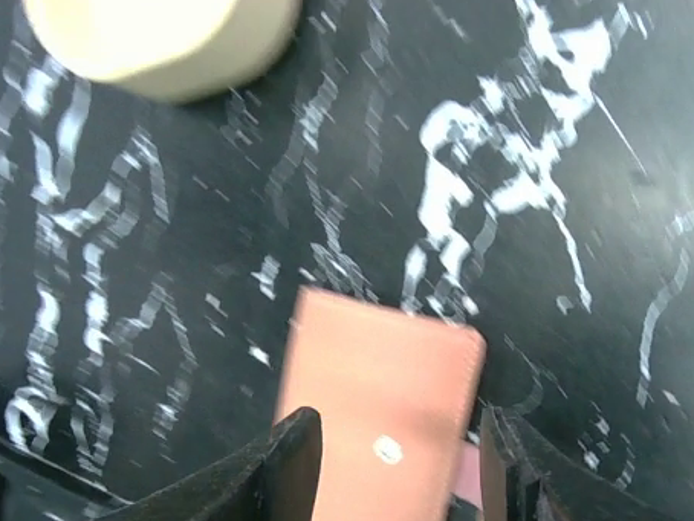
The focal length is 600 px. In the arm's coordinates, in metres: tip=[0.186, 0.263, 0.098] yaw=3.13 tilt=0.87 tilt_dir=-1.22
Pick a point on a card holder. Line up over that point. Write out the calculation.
Card holder: at (378, 439)
Going straight down, the gripper lands at: (492, 377)
Gap right in the image ≈ -0.039 m
Gap up in the image ≈ -0.023 m
Image right, in the arm's axes = (cos(yaw), sin(yaw)) = (cos(3.13), sin(3.13)) = (-1.000, 0.012)
Image up, in the arm's axes = (-sin(yaw), cos(yaw)) = (-0.012, -1.000)
Move = gap right × image right + gap up × image up = -0.039 × (-1.000, 0.012) + (-0.023) × (-0.012, -1.000) = (0.039, 0.023) m
New position = tip + move = (0.186, 0.263) + (0.039, 0.023) = (0.225, 0.286) m
Length of the move = √(0.039² + 0.023²) = 0.045 m
Already lined up (within 0.02 m)? 0.045 ≥ 0.02, so no
